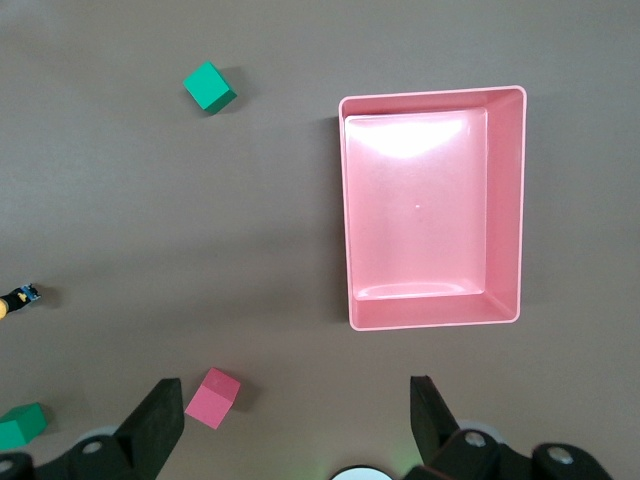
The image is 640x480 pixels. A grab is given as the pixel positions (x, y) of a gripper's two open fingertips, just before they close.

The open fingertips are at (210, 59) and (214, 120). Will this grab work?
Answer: Yes

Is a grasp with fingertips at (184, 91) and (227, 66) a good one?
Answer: Yes

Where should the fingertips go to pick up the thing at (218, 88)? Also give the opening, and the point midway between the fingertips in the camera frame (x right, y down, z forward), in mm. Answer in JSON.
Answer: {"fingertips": [[194, 104], [231, 74]], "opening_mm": 70, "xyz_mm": [-162, -225, 570]}

